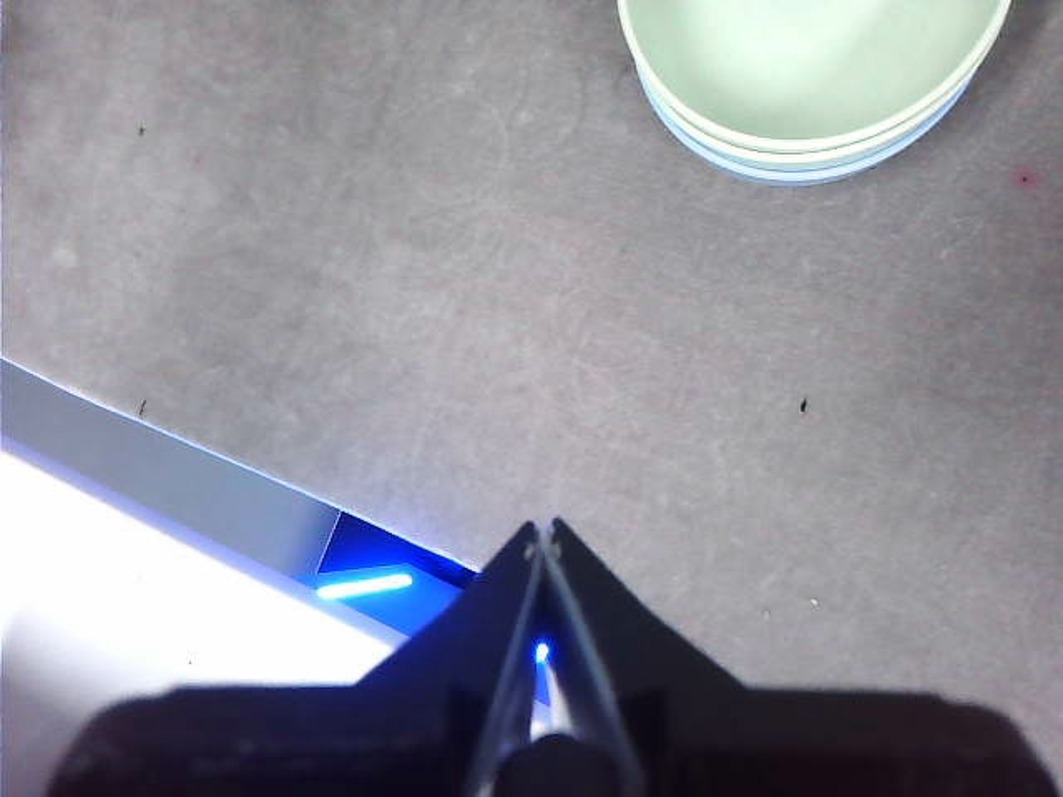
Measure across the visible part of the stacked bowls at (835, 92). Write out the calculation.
True span ~ 11.5 cm
Edge pixels: (645, 92), (962, 92)
Span in pixels = 962 - 645 = 317 px
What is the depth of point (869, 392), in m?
0.332
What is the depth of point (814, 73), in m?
0.343
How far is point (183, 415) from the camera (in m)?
0.410
